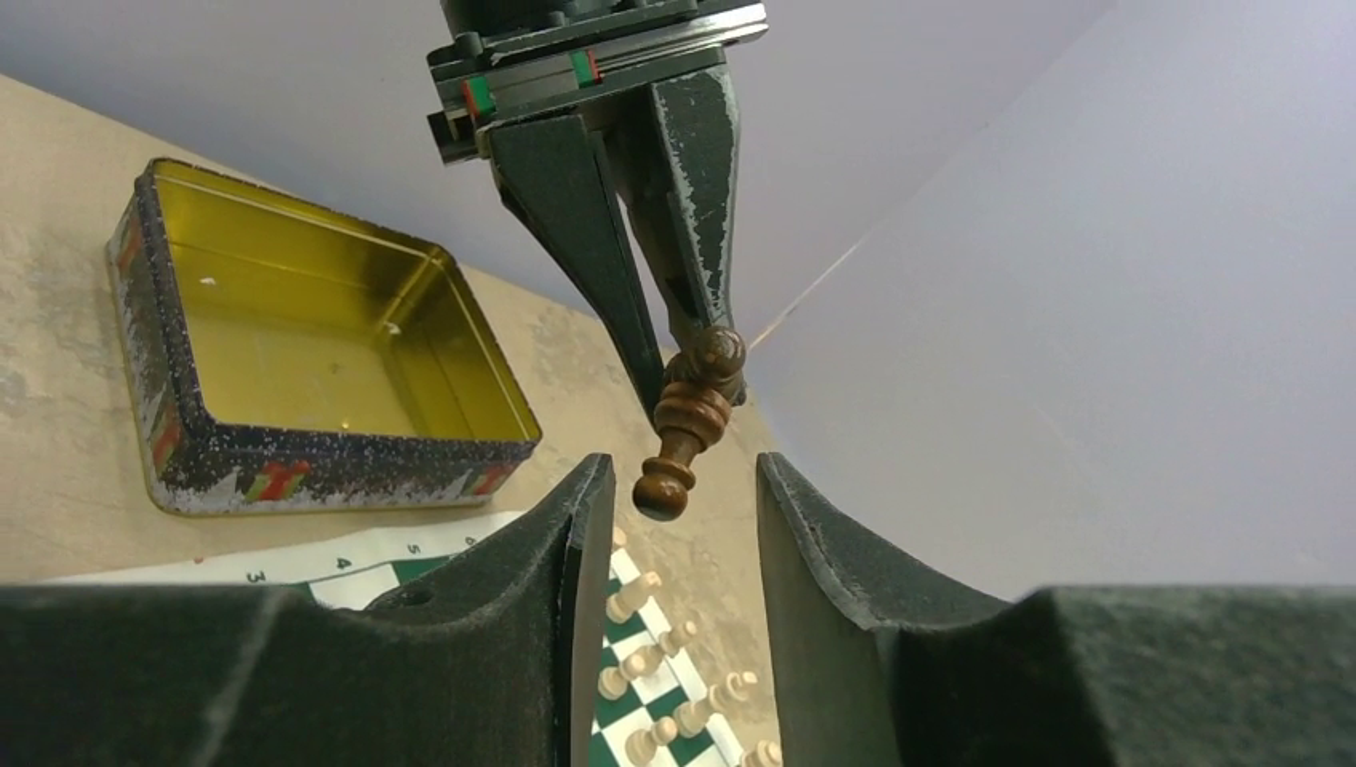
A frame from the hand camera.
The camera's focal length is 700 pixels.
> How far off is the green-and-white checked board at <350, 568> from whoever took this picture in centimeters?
about 31.1 centimetres
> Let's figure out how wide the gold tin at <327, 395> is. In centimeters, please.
about 17.8 centimetres
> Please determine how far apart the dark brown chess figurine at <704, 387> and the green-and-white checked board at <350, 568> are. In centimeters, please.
about 23.6 centimetres
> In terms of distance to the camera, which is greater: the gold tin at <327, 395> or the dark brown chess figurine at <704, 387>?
the gold tin
